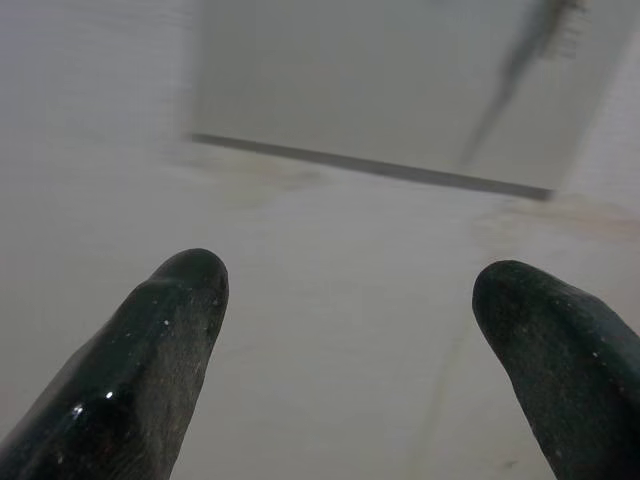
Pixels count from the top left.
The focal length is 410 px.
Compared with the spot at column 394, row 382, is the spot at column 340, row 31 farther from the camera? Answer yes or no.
no

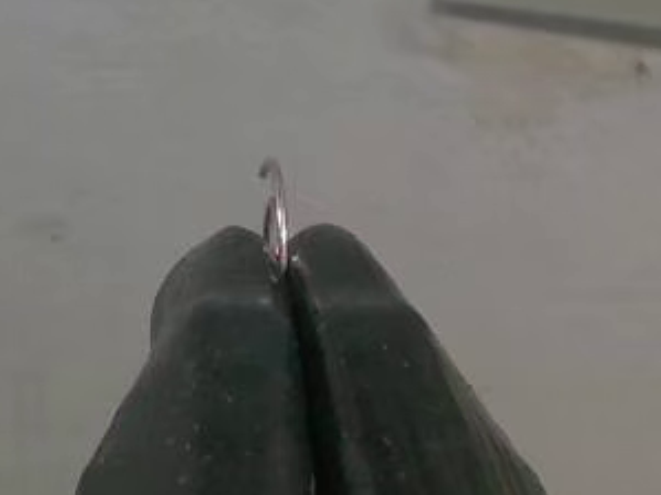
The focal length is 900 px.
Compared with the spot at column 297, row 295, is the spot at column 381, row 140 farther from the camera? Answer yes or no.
yes

